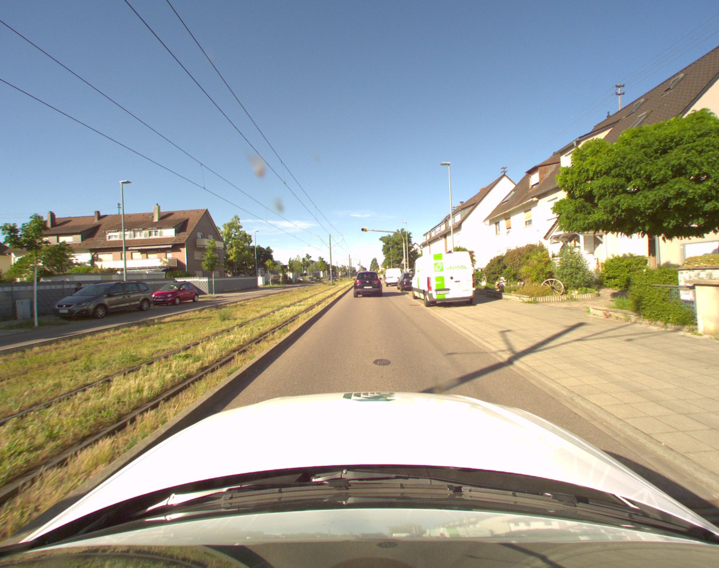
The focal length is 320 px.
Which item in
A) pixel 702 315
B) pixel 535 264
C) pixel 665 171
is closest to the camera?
pixel 702 315

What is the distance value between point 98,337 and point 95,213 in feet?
162

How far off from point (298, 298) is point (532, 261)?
1398 centimetres

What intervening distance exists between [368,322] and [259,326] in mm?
3401

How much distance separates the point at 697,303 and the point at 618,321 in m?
1.75

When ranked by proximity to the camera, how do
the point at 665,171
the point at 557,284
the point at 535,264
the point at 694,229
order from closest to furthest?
the point at 665,171
the point at 694,229
the point at 557,284
the point at 535,264

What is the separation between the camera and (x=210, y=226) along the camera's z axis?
4753cm

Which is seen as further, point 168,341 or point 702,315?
point 168,341

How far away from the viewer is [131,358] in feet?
21.0

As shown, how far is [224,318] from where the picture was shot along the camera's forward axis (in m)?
11.8

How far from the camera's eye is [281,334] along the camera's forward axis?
8.18 m

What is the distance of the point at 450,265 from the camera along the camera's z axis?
1279 cm

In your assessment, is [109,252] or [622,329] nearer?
[622,329]

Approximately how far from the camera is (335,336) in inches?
305

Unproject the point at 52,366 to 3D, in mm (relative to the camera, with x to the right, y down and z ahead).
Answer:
(-5792, 1532, 6126)

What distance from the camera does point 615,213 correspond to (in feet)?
23.2

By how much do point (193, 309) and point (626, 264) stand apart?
21.1 meters

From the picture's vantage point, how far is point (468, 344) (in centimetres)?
671

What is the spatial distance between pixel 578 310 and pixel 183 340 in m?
11.2

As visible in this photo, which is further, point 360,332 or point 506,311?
point 506,311

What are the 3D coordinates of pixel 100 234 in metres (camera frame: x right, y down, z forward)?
(-35.51, -6.79, 43.75)

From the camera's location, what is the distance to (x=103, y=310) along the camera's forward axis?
15.6 metres

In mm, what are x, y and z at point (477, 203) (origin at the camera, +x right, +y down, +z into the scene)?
(14683, -9929, 38447)
